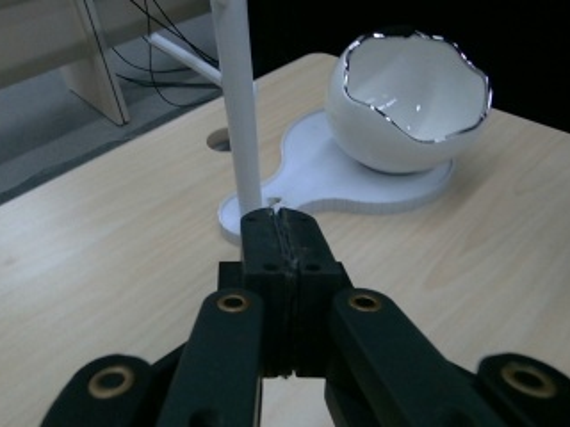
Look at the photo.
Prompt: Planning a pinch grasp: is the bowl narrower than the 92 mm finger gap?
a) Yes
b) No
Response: b)

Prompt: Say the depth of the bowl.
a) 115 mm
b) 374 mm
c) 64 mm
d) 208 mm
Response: b)

